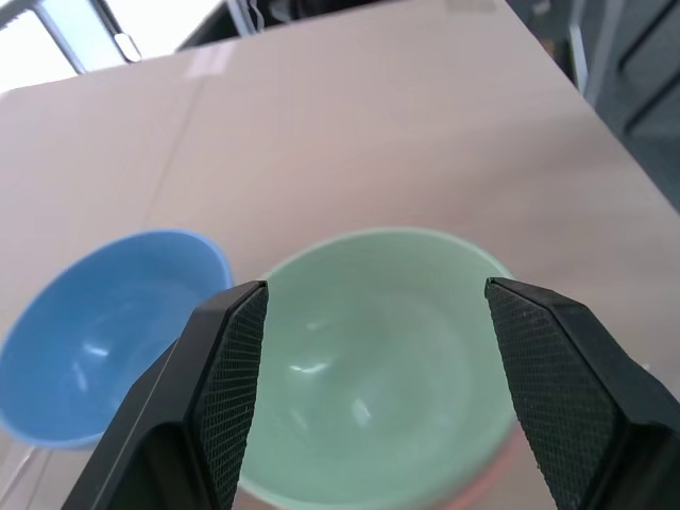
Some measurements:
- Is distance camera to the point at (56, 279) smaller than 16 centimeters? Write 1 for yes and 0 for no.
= 0
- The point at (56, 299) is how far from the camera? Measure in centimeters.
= 25.9
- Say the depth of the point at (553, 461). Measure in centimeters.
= 7.3
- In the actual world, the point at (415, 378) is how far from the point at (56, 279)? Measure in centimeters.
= 22.7
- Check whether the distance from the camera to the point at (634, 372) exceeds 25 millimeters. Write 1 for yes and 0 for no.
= 1
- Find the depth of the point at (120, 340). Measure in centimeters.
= 27.1
